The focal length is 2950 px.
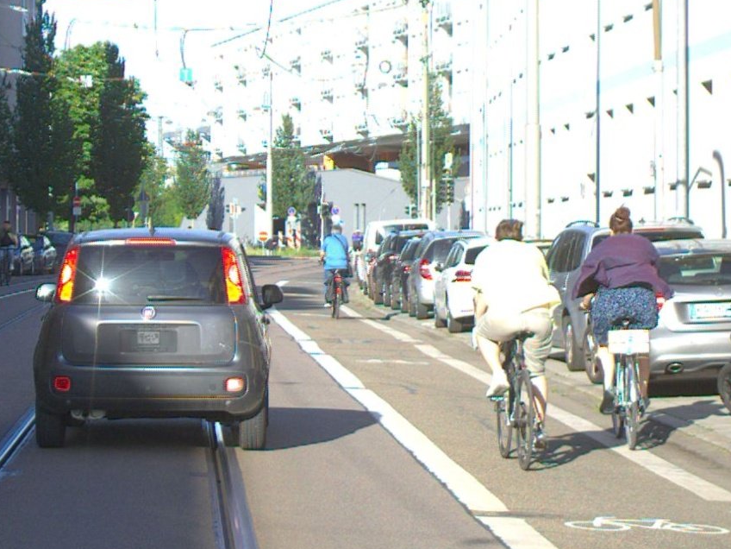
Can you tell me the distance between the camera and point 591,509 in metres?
17.2

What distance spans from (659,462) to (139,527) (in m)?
6.84

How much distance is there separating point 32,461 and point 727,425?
6.45 m

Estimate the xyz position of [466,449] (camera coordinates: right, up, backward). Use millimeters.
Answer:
(724, -1250, -21324)

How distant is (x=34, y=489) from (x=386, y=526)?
2580 millimetres

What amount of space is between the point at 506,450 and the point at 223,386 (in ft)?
9.33

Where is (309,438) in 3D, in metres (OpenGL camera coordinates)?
(-0.41, -1.19, -21.71)

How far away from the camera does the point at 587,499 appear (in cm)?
1776

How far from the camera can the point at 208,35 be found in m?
79.2

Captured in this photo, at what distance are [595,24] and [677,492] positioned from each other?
142 ft

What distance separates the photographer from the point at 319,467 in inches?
756

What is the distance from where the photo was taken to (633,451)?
71.1 feet

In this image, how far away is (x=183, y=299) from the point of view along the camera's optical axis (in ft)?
64.0

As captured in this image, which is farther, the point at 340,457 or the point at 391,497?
the point at 340,457

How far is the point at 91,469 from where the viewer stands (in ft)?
60.5

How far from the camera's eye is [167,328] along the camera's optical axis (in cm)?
1946

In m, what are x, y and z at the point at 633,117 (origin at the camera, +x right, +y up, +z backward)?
(4.94, 2.88, -55.07)

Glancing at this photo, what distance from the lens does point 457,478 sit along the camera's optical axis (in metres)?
18.9

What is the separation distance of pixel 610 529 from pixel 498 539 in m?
0.98
